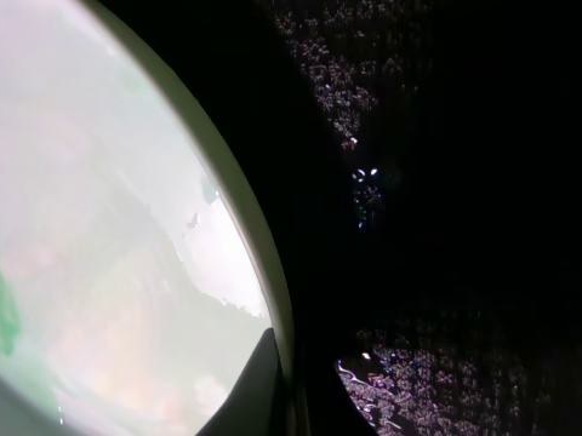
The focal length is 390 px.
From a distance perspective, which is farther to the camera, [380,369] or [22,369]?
[22,369]

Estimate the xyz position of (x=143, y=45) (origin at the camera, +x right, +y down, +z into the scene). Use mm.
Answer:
(-32, -37, 84)

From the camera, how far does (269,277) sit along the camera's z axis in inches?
3.30

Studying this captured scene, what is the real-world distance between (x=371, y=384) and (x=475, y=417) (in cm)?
2.6

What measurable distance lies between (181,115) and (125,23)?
0.077 feet

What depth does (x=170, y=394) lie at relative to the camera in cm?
12.4

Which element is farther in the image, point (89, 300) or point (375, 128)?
point (89, 300)

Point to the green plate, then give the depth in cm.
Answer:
(83, 242), 11.2 cm

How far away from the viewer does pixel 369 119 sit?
0.078 meters

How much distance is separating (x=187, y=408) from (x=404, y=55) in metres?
0.117

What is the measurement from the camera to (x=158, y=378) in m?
0.123

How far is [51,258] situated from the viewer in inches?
4.74

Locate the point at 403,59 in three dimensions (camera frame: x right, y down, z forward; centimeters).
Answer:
(2.1, -2.9, 7.3)

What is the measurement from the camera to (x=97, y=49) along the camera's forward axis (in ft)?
0.278

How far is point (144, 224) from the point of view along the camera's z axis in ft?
0.326

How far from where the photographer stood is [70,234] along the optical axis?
0.112 m

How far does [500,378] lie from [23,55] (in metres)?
0.137
